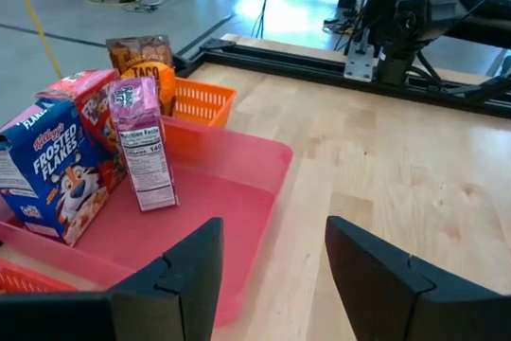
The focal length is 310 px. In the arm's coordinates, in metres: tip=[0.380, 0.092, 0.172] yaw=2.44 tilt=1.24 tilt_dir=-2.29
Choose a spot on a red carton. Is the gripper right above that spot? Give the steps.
Red carton: pixel (91, 104)
Where the gripper would land: below the image
Offset right in the image ~ -0.155 m
Offset up in the image ~ 0.194 m
Image right, in the arm's axes = (cos(yaw), sin(yaw)) = (cos(2.44), sin(2.44)) = (-0.764, 0.645)
Image up, in the arm's axes = (-sin(yaw), cos(yaw)) = (-0.645, -0.764)
Move = offset right * image right + offset up * image up = -0.155 * (-0.764, 0.645) + 0.194 * (-0.645, -0.764) = (-0.007, -0.248) m
New position = tip + move = (0.380, 0.092) + (-0.007, -0.248) = (0.373, -0.156) m
Length of the move = sqrt((-0.007)**2 + (-0.248)**2) = 0.248 m
Lined up (within 0.02 m)? 0.248 >= 0.02, so no
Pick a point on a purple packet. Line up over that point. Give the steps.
Purple packet: pixel (141, 142)
Where the gripper would land: below the image
Offset right in the image ~ -0.096 m
Offset up in the image ~ 0.146 m
Image right, in the arm's axes = (cos(yaw), sin(yaw)) = (cos(2.44), sin(2.44)) = (-0.764, 0.645)
Image up, in the arm's axes = (-sin(yaw), cos(yaw)) = (-0.645, -0.764)
Move = offset right * image right + offset up * image up = -0.096 * (-0.764, 0.645) + 0.146 * (-0.645, -0.764) = (-0.021, -0.173) m
New position = tip + move = (0.380, 0.092) + (-0.021, -0.173) = (0.359, -0.081) m
Length of the move = sqrt((-0.021)**2 + (-0.173)**2) = 0.174 m
Lined up before moving (within 0.02 m)? 0.174 >= 0.02, so no
